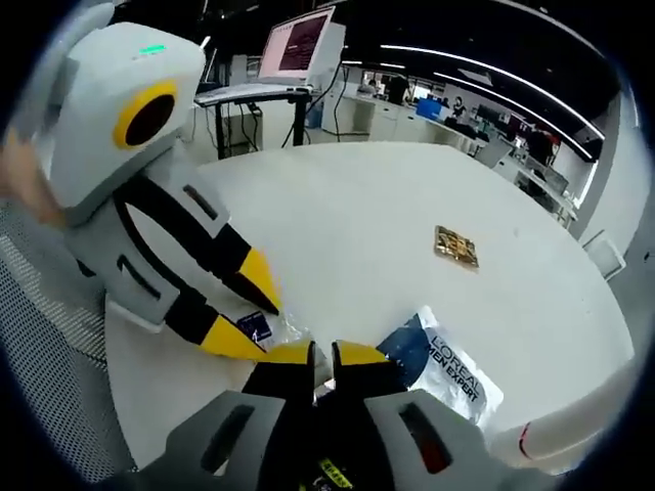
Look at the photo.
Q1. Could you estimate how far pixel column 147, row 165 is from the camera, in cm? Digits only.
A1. 7.8

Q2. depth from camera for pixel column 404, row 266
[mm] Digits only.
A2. 205

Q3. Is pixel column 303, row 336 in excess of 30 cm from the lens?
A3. No

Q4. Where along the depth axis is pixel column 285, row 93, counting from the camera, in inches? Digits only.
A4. 15.5

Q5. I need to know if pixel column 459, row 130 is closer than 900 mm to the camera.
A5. No

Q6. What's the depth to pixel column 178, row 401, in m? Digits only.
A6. 0.088

